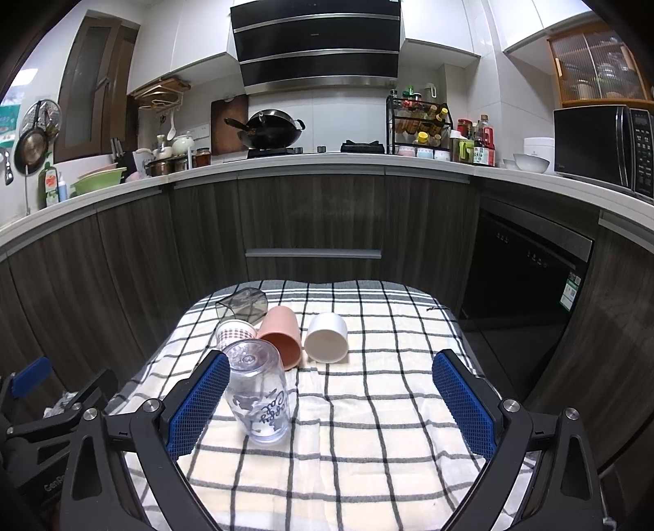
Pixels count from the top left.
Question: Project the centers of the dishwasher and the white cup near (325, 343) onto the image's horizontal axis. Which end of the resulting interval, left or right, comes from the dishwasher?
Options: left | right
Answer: right

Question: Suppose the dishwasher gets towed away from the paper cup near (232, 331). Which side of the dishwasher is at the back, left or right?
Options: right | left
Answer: left

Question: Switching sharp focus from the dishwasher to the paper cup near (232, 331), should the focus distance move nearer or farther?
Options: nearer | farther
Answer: nearer

